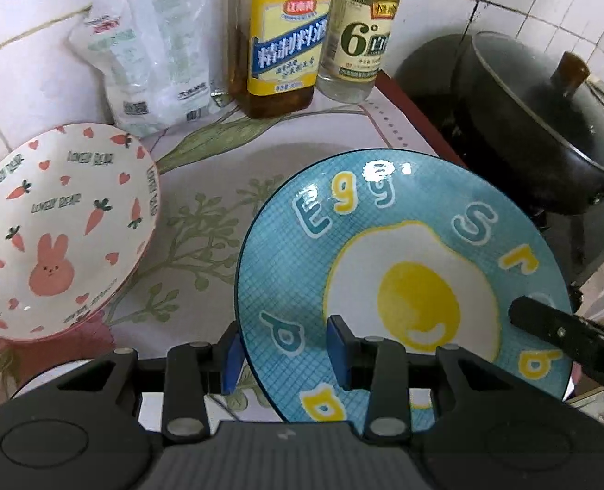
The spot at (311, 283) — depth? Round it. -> Approximately 18 centimetres.
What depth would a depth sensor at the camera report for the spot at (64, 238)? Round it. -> Approximately 23 centimetres.
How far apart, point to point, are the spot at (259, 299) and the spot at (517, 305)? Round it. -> Approximately 14 centimetres.
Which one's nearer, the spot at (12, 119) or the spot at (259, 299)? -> The spot at (259, 299).
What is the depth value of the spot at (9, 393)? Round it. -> Approximately 17 centimetres.
